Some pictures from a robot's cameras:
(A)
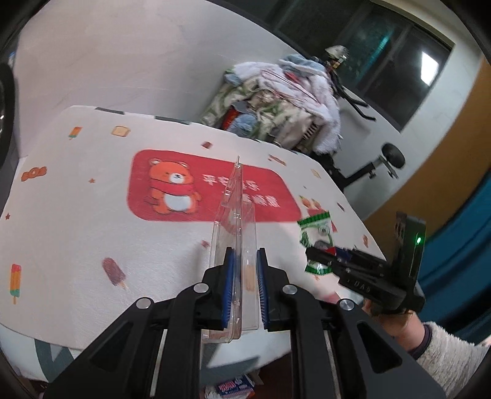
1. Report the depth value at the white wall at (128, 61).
Along the camera's viewing axis, the white wall at (128, 61) is 62.9 cm out.
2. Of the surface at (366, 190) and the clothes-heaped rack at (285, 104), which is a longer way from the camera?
Of the two, the surface at (366, 190) and the clothes-heaped rack at (285, 104), the farther is the surface at (366, 190).
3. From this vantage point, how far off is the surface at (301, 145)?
In this image, the depth of the surface at (301, 145) is roughly 100.4 cm.
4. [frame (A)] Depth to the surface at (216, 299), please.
The surface at (216, 299) appears at a camera distance of 6.9 cm.
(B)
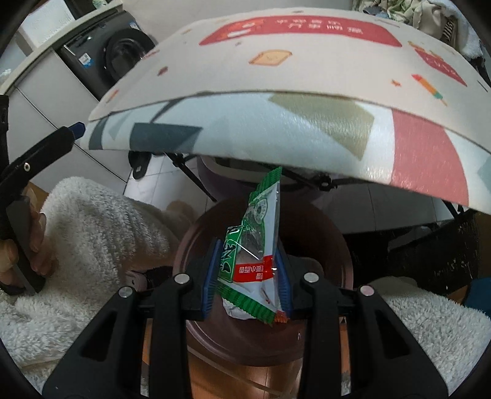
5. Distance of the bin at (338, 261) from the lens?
The distance between the lens and the bin at (338, 261) is 23.0 cm.
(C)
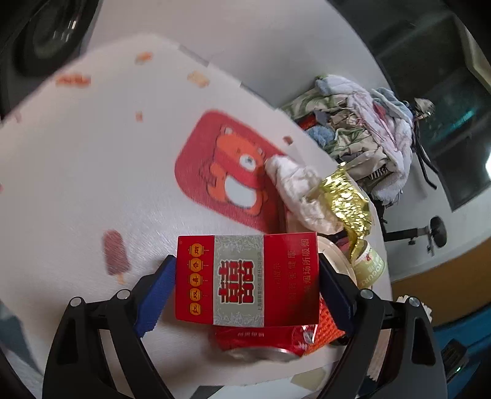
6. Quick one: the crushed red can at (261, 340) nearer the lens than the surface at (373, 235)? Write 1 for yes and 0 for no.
1
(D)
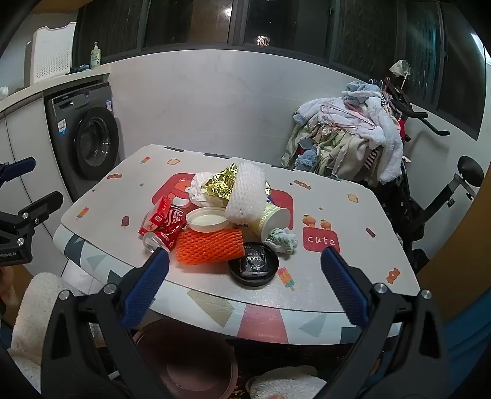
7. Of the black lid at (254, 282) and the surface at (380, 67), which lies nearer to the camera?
Of the two, the black lid at (254, 282) and the surface at (380, 67), the one nearest the camera is the black lid at (254, 282).
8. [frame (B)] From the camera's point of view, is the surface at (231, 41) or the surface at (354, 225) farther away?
Of the surface at (354, 225) and the surface at (231, 41), the one farther from the camera is the surface at (354, 225).
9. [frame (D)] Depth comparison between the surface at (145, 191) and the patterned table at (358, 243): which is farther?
Of the surface at (145, 191) and the patterned table at (358, 243), the one with the larger depth is the surface at (145, 191).
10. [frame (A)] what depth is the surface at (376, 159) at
The camera sees the surface at (376, 159) at a depth of 102.2 cm.
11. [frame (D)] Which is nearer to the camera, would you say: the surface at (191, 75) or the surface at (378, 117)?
Between the surface at (191, 75) and the surface at (378, 117), the one more in the foreground is the surface at (378, 117).
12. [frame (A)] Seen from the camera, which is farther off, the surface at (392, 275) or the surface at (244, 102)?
Between the surface at (392, 275) and the surface at (244, 102), the object deeper in the scene is the surface at (244, 102).
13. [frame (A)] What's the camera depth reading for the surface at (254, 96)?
The camera sees the surface at (254, 96) at a depth of 96.5 cm.
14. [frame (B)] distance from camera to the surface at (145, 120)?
The camera sees the surface at (145, 120) at a depth of 19.3 cm.
